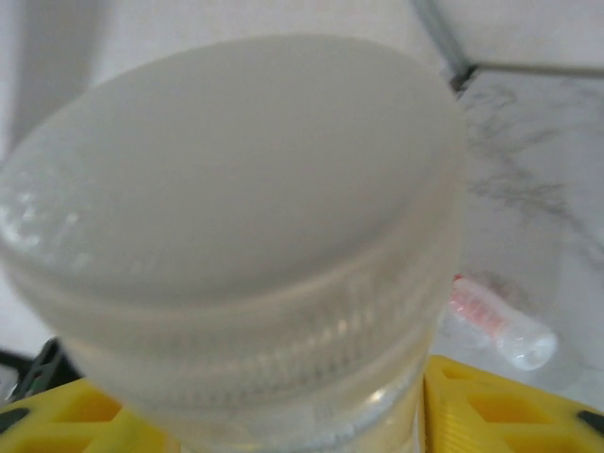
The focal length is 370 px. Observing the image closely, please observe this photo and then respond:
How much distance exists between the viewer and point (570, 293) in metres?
0.439

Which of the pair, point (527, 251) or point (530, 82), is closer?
point (527, 251)

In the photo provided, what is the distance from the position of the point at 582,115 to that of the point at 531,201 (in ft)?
0.497

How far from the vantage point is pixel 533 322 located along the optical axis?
15.84 inches

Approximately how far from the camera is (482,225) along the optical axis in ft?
1.850

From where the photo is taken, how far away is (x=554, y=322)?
436 millimetres

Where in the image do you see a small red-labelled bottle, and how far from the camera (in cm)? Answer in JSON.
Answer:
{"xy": [495, 326], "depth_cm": 42.5}

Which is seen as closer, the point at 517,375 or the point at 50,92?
the point at 517,375

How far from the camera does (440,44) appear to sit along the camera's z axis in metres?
0.742

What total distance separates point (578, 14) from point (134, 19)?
2.037ft

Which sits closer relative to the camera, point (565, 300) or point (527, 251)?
point (565, 300)

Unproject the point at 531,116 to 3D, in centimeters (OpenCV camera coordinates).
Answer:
(37.4, -18.4, 59.8)

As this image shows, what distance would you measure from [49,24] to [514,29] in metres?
0.701

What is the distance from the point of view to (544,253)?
482mm

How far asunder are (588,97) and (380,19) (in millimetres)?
366

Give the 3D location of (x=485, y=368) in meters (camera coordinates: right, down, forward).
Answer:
(0.230, 0.174, 0.462)

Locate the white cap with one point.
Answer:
[236, 189]

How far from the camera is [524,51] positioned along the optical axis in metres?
0.638

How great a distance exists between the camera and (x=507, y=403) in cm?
7.1
